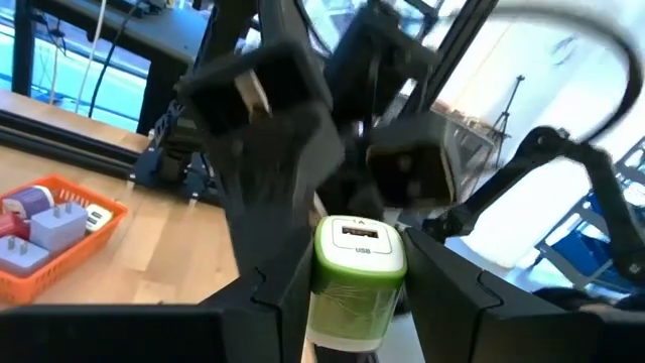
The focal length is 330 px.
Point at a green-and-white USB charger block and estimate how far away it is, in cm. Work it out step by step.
Location: (359, 265)
Edges: (313, 280), (400, 288)
Span in the image = √((400 - 313)² + (288 - 280)²) = 87 px
Actual span ≈ 2.4 cm
Depth = focal length · actual span / span in the image = 330 · 2.4 / 87 = 9.1 cm
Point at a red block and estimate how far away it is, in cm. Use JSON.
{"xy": [14, 227], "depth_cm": 35.1}
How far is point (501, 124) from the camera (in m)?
3.131
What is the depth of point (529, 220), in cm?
330.5
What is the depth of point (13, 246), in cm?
33.8
